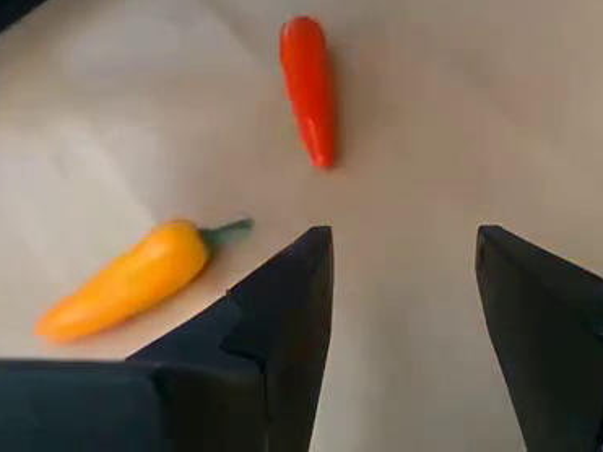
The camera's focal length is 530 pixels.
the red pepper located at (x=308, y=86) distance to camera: 158 millimetres
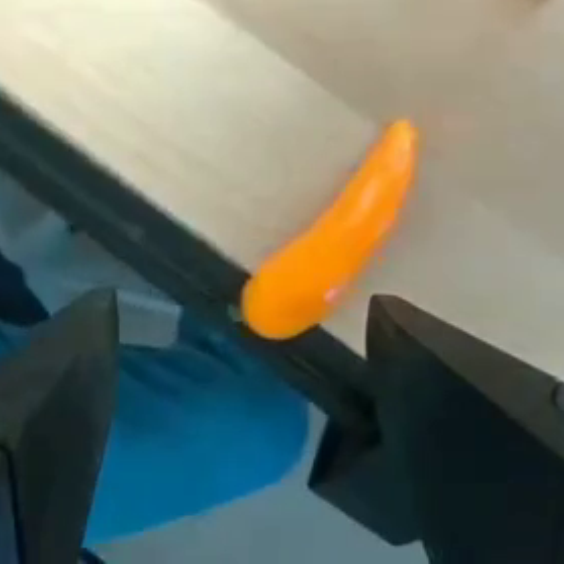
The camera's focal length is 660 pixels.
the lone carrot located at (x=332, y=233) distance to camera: 126 millimetres
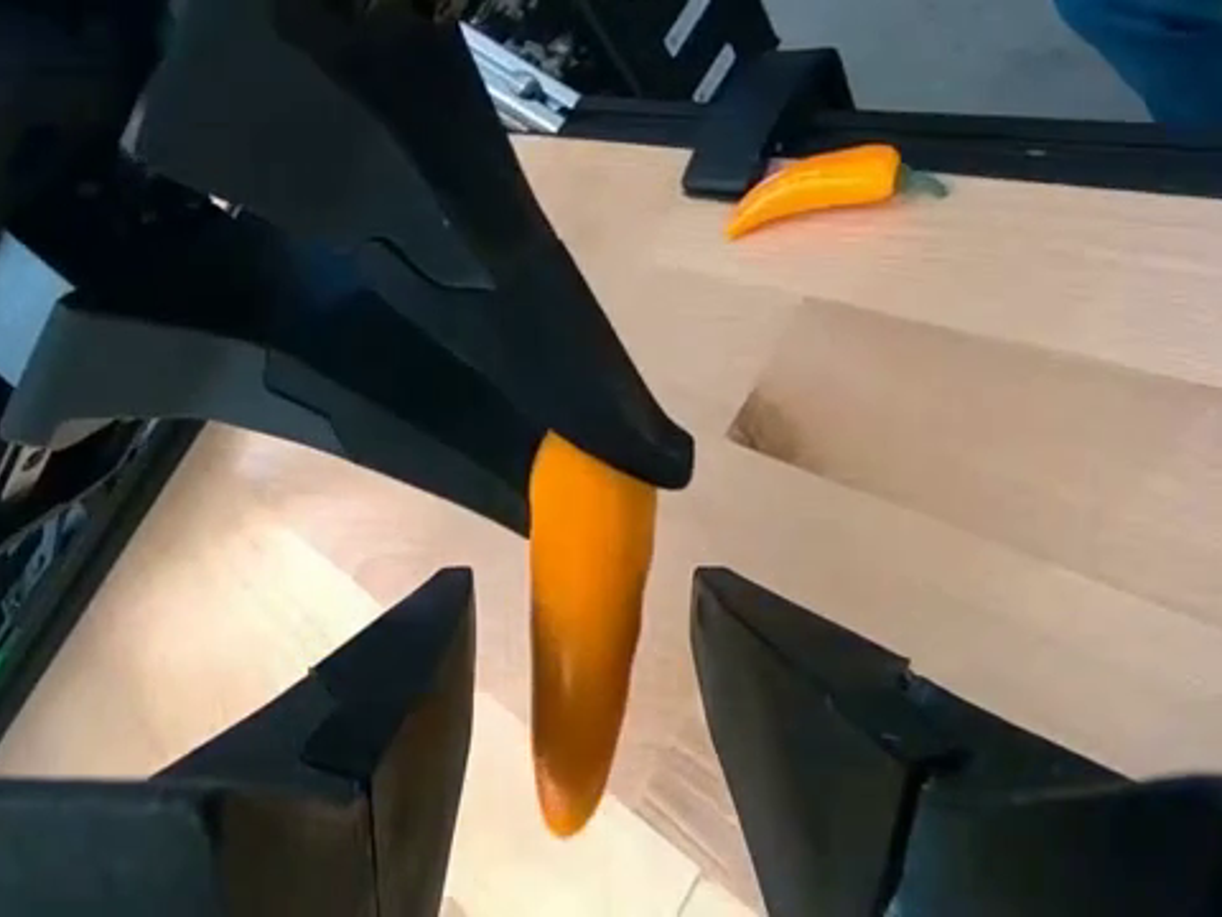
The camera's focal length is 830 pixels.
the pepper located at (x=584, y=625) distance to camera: 100 millimetres
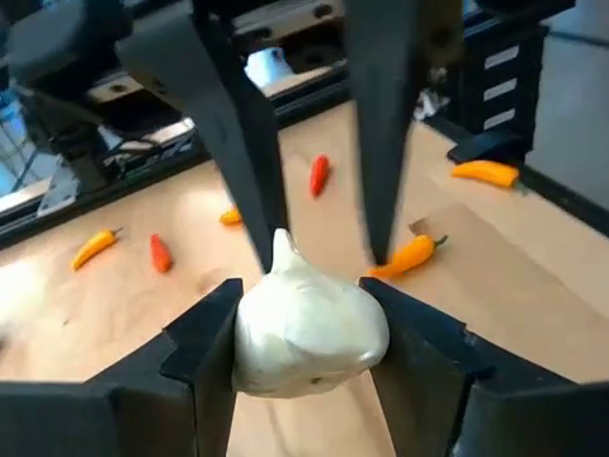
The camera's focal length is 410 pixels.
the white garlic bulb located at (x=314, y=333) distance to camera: 80 millimetres
